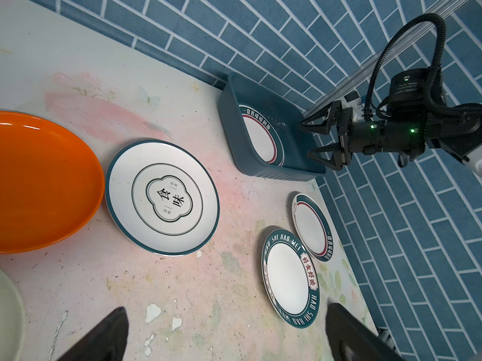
Prompt: Advance the TCP 70 mm along its approach direction: would it remain short of the orange plate near (16, 181)?
[A] No
[B] Yes
Response: B

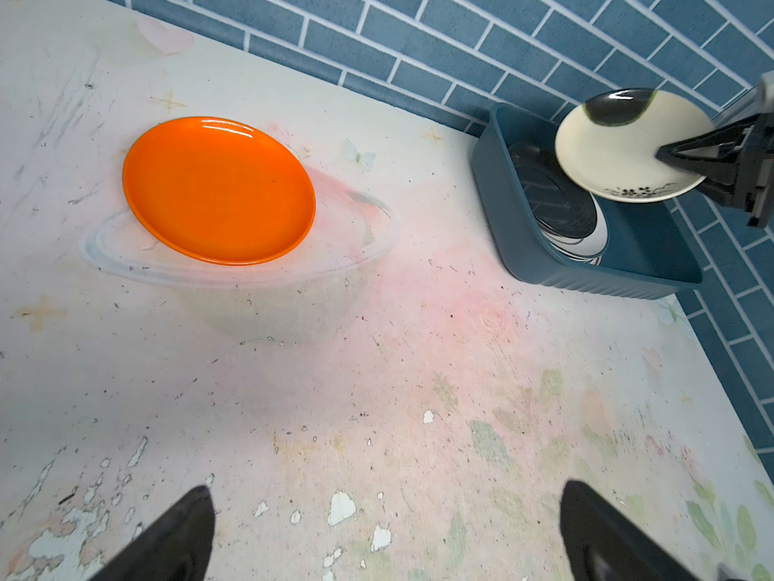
Prompt: Advance the TCP 300 mm along its approach direction: would it remain short of the cream plate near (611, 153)?
[A] No
[B] Yes
Response: B

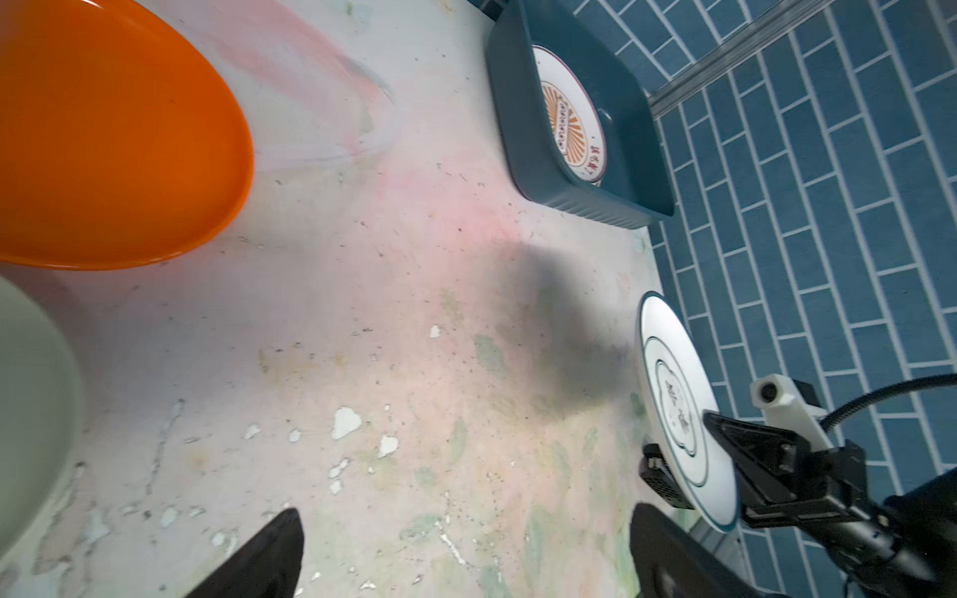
Prompt: Advance the TCP 90 mm along its approach direction: would it remain short of the orange plate near (103, 145)?
[A] Yes
[B] No
Response: A

